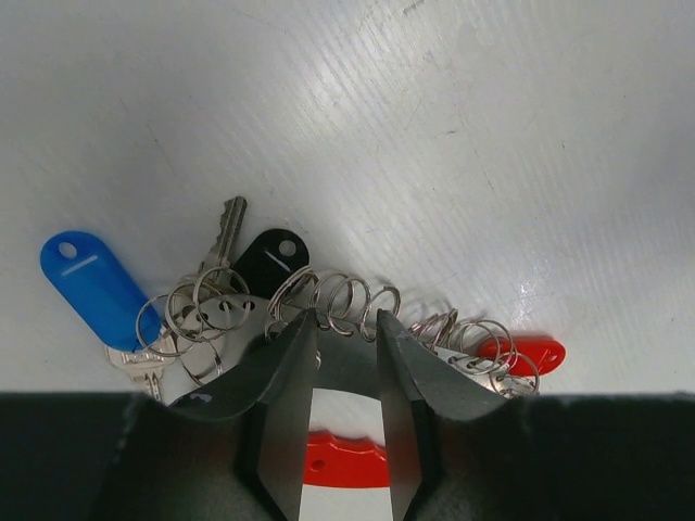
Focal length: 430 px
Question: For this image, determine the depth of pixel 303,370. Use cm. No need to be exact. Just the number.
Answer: 11

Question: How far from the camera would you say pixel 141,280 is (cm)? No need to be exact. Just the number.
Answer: 15

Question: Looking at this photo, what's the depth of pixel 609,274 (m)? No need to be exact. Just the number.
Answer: 0.20

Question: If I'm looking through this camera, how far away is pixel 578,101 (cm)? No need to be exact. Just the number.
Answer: 16

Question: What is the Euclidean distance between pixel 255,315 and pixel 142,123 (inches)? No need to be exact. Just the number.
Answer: 3

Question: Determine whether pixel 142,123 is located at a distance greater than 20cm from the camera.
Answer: Nope

